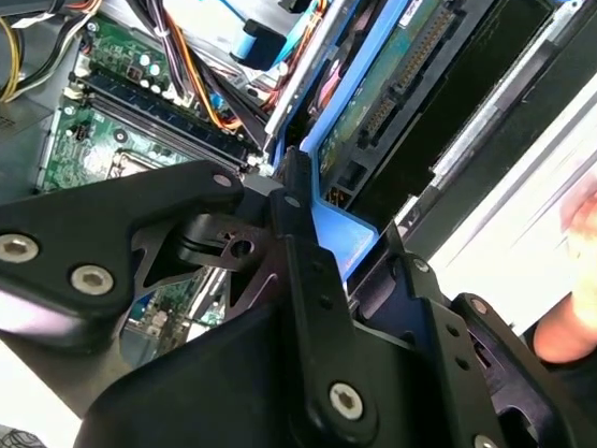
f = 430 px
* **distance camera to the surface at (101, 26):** 31.3 centimetres.
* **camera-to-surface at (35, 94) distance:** 35.1 centimetres.
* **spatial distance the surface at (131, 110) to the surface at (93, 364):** 29.7 centimetres.
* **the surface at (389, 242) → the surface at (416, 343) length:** 4.4 centimetres.
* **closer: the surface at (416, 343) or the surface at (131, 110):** The surface at (416, 343).
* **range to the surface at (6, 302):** 6.0 centimetres.
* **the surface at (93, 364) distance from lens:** 6.6 centimetres.
